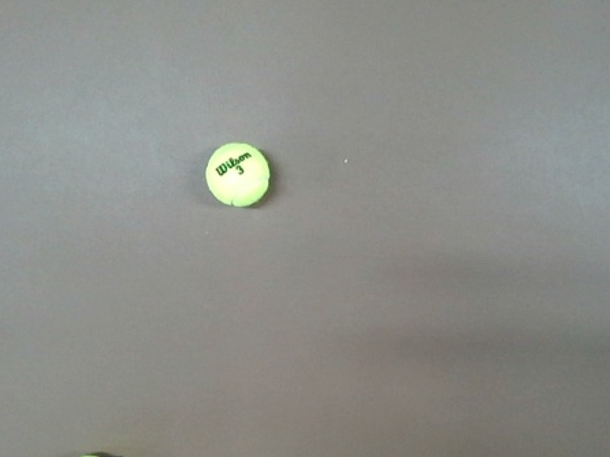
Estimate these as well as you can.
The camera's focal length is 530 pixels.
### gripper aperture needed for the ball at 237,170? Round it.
About 7 centimeters across.

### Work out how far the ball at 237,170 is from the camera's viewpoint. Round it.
That's 56 centimeters.

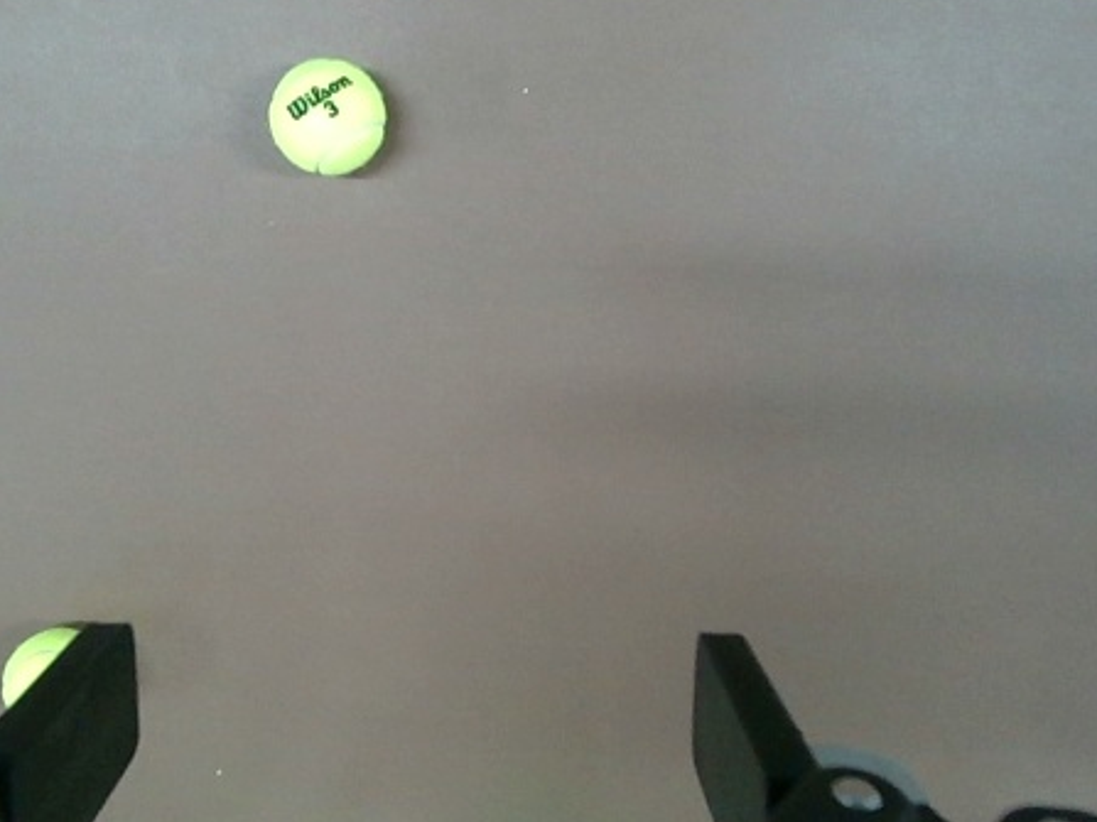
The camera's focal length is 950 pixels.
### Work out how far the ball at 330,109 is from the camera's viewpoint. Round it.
That's 54 centimeters.

